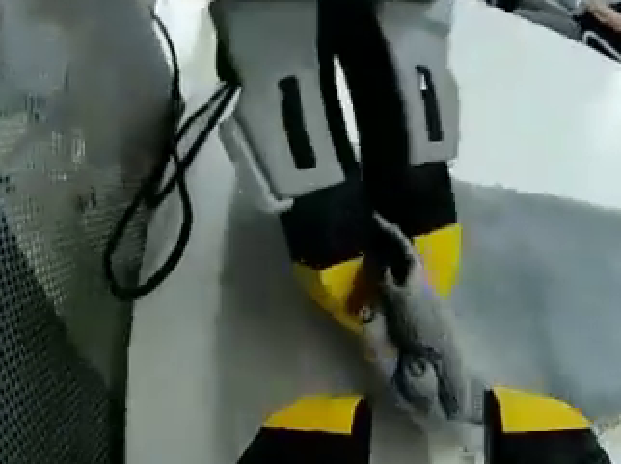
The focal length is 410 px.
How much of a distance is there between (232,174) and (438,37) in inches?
6.16

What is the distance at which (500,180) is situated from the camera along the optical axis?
0.299 metres

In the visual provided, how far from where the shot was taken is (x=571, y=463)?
5.8 cm

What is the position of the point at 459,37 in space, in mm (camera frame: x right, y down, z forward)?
(199, -277, 499)

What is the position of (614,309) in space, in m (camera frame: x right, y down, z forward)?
(0.215, 0.061, 0.231)

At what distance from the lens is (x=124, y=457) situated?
0.466 feet

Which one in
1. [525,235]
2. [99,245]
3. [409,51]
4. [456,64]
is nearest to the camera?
[409,51]

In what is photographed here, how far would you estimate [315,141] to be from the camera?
0.118 metres

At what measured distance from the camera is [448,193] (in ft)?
0.459

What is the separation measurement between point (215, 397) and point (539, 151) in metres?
0.354

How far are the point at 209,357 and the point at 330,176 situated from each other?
0.107 metres

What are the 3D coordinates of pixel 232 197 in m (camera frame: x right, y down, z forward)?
(-0.047, -0.020, 0.239)

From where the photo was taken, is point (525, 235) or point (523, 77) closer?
point (525, 235)

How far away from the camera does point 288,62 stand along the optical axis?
0.365ft

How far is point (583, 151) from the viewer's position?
37.1cm

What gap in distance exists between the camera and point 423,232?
5.38 inches

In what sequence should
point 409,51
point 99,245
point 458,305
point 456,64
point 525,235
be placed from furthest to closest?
point 456,64 → point 525,235 → point 458,305 → point 99,245 → point 409,51

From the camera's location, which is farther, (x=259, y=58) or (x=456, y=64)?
(x=456, y=64)

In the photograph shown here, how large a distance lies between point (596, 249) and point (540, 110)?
0.217 metres

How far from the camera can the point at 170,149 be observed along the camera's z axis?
24.8 centimetres

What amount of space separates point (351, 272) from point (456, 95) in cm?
7.6

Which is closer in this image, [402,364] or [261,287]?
[402,364]

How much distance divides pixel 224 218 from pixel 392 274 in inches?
4.98
